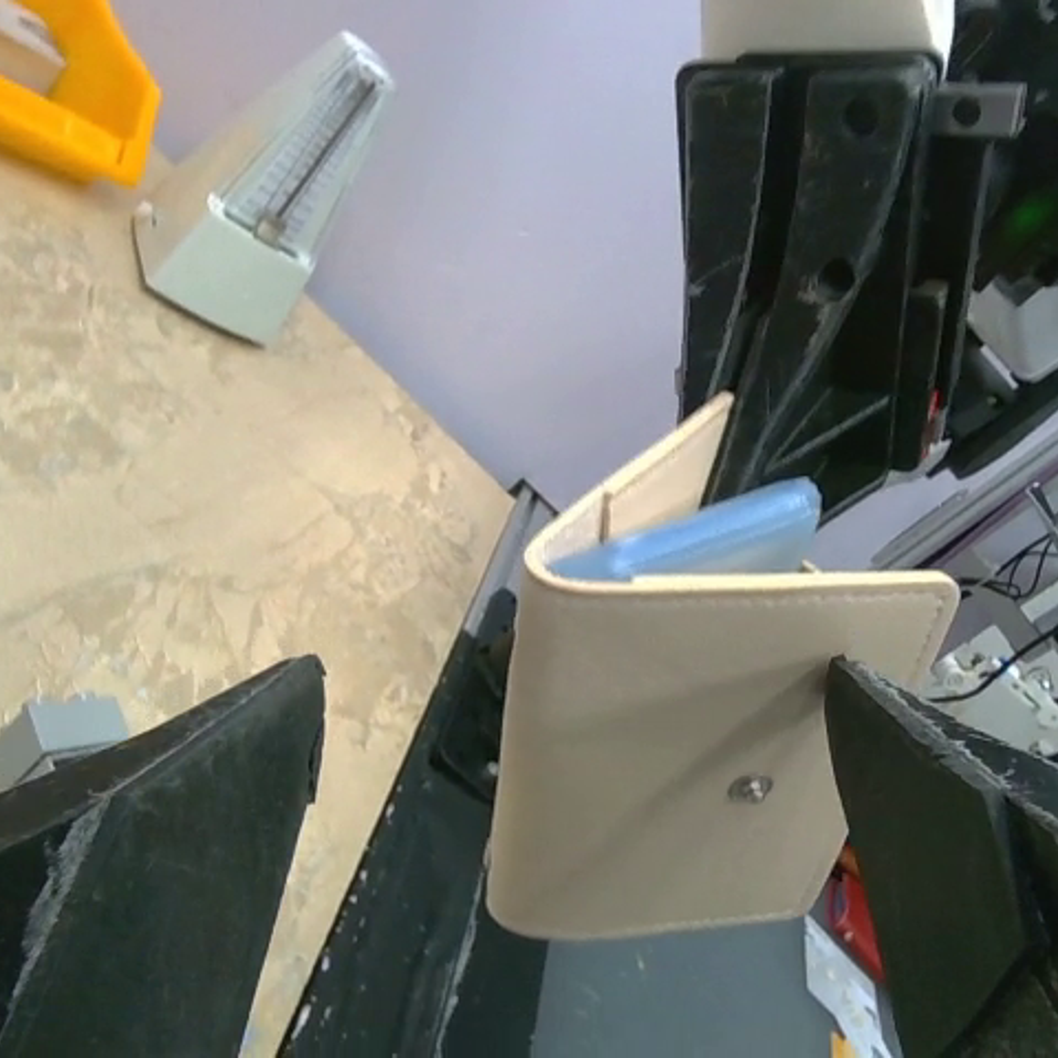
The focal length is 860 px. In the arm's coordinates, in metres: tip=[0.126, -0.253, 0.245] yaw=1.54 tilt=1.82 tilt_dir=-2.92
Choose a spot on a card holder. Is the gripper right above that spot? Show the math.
Card holder: pixel (671, 799)
Where the gripper would land: (570, 677)
Offset right in the picture ≈ 0.028 m
Offset up in the picture ≈ -0.006 m
Picture right, in the arm's axes = (cos(yaw), sin(yaw)) = (cos(1.54), sin(1.54)) = (0.031, 1.000)
Picture up, in the arm's axes = (-sin(yaw), cos(yaw)) = (-1.000, 0.031)
Move = offset right · picture right + offset up · picture up = 0.028 · (0.031, 1.000) + (-0.006) · (-1.000, 0.031) = (0.007, 0.028) m
Goal = tip + move = (0.126, -0.253) + (0.007, 0.028) = (0.133, -0.225) m
Length of the move = √(0.007² + 0.028²) = 0.029 m
Lined up (within 0.02 m)? 0.029 ≥ 0.02, so no
